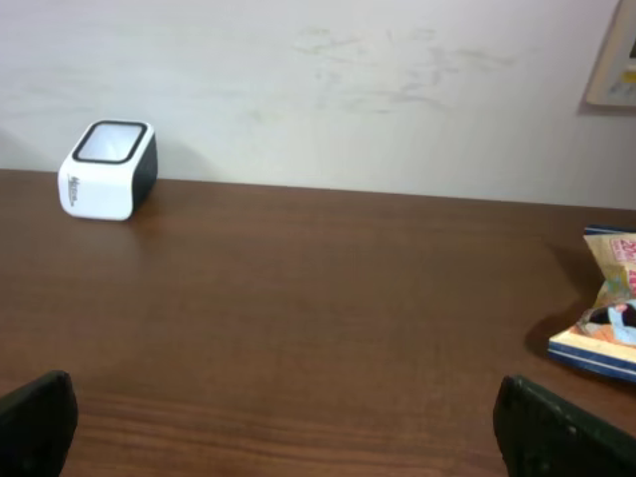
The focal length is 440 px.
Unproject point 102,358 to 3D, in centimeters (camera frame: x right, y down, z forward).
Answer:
(-16.4, 9.1, 31.6)

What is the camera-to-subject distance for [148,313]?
1.198 ft

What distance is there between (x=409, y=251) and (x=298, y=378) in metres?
0.226

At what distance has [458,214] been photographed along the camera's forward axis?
0.591 metres

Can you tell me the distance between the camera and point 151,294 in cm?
38.7

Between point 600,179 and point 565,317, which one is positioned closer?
point 565,317

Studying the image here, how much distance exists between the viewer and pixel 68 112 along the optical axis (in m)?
0.578

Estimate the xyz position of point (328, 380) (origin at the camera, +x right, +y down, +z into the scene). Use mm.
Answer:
(7, 104, 321)

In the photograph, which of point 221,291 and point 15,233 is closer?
point 221,291

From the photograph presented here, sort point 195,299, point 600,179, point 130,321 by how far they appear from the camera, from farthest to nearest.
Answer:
point 600,179 > point 195,299 > point 130,321

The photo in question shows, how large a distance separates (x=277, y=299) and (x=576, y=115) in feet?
1.551

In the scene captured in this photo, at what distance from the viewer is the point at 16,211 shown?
1.640 ft

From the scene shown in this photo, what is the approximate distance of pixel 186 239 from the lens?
475 millimetres

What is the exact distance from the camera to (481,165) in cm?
62.0

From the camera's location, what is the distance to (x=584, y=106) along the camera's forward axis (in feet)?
1.914

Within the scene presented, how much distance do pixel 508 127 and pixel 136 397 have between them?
54.9 cm

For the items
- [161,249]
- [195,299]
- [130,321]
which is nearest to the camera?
[130,321]

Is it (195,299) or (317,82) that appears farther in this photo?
(317,82)

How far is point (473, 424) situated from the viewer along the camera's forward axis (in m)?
0.299

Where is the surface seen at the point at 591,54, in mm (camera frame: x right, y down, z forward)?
(333, -226, 554)

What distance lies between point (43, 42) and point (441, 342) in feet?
1.962

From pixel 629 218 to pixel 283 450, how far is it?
0.590 meters

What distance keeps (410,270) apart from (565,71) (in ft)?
1.112
